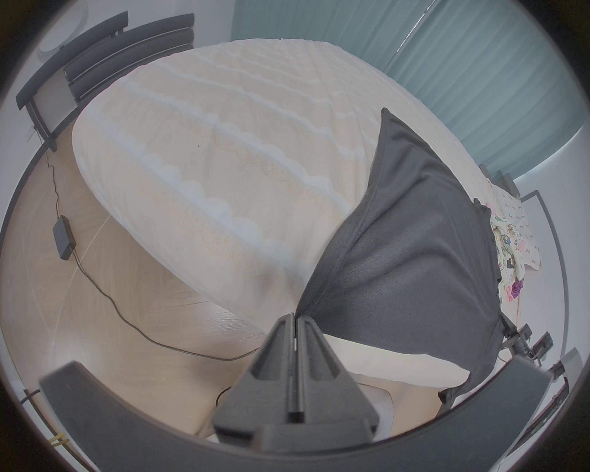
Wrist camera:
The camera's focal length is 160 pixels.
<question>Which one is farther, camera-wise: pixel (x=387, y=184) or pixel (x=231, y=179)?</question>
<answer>pixel (x=387, y=184)</answer>
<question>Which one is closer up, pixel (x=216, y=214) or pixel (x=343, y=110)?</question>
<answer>pixel (x=216, y=214)</answer>
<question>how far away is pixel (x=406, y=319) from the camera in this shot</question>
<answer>5.6 inches</answer>
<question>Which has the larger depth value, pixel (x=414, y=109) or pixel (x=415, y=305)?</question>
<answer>pixel (x=414, y=109)</answer>
